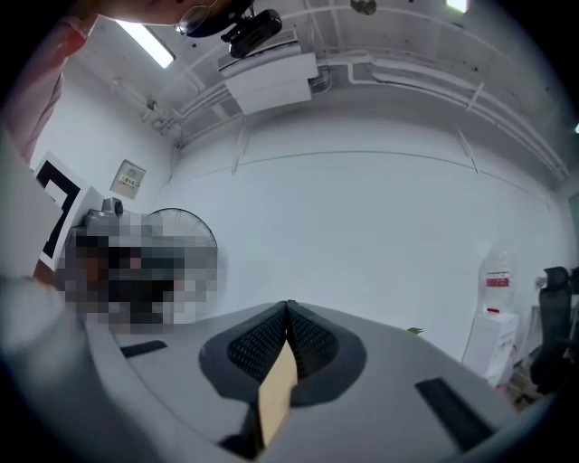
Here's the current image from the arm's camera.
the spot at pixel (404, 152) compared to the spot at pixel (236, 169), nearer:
The spot at pixel (404, 152).
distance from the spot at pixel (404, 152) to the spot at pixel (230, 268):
1762 mm.
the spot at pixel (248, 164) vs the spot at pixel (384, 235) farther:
The spot at pixel (248, 164).
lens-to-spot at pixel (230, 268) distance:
1039 mm.
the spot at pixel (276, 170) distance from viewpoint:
1154 mm.
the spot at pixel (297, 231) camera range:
954 mm.
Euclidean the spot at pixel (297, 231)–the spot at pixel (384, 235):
589 mm.
